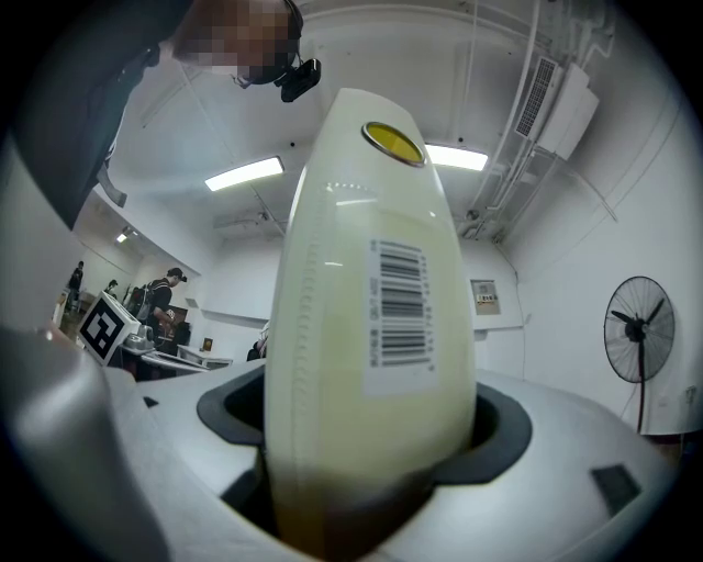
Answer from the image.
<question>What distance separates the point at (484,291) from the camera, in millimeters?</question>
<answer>I'd estimate 2065 mm.</answer>
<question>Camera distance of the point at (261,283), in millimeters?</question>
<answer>Close to 2574 mm.</answer>
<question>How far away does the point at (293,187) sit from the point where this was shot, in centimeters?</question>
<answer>The camera is 219.8 cm from the point at (293,187).</answer>
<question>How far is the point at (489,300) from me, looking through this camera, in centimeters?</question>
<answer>Somewhere near 200.4 cm.</answer>
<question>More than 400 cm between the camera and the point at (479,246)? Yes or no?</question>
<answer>no</answer>
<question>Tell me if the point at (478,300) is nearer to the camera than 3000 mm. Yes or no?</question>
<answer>yes</answer>
